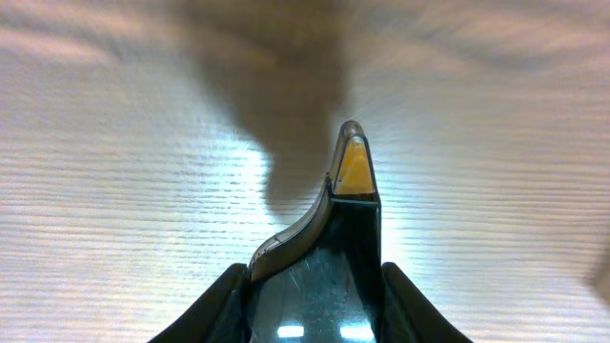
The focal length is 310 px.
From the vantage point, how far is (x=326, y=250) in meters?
0.077

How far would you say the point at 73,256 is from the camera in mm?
152

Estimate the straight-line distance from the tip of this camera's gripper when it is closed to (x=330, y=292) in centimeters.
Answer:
1.7

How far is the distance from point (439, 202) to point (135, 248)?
0.148m

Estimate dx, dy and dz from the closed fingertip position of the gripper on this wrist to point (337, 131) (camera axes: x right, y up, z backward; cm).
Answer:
(1.3, 5.0, -3.2)

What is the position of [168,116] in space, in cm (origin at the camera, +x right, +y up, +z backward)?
(-5.5, 2.2, -12.1)

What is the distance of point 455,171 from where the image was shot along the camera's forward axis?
5.40 inches

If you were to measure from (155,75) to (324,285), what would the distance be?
0.095 meters

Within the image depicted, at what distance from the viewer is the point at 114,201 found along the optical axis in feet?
0.454

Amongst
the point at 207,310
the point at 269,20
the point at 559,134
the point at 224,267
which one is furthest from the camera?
the point at 224,267

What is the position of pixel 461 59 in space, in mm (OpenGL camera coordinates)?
(58, 42, -115)

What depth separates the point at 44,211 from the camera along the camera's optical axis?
0.457 feet

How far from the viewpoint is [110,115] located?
0.120m

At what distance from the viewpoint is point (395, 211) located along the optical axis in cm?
14.7

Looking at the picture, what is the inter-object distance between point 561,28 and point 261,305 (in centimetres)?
14.0

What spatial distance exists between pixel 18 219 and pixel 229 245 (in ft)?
0.316

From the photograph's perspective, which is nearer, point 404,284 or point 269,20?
point 404,284

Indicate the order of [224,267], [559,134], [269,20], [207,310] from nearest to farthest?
[207,310] → [269,20] → [559,134] → [224,267]

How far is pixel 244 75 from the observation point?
0.378ft

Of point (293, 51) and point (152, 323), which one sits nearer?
point (293, 51)

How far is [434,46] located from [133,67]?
0.110 metres

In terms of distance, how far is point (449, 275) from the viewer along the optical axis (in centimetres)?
16.8

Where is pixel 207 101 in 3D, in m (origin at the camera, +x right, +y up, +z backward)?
(-0.039, 0.027, -0.119)

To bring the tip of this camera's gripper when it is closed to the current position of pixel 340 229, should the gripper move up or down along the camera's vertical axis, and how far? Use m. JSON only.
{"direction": "up", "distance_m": 0.020}

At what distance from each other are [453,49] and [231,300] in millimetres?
112

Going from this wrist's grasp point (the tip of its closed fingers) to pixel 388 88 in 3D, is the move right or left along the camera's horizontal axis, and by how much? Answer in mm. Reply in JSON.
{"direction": "right", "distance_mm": 32}
